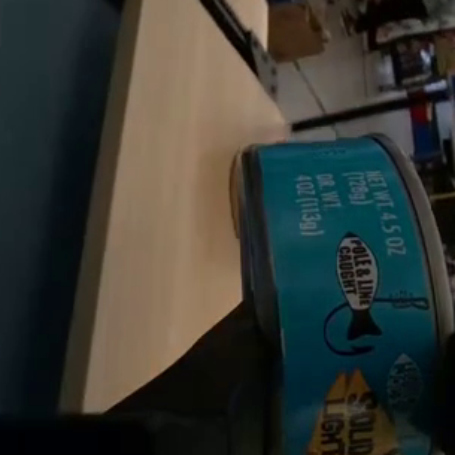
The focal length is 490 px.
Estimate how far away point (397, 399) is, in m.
0.082
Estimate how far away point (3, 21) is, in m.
0.216
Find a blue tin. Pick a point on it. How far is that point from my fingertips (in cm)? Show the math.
Where the fingertips would meet: pixel (339, 307), depth: about 10.9 cm
Blue tin: pixel (343, 324), depth: about 8.2 cm
Ahead = object depth - fingertip depth = 8.2 - 10.9 = -2.7 cm
Right of the fingertips: about -0.2 cm
Down from the fingertips: about -0.2 cm
Total distance = sqrt(ahead^2 + right^2 + down^2) = sqrt((-2.7)^2 + (-0.2)^2 + (-0.2)^2) = 2.7 cm
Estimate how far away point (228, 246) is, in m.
0.295
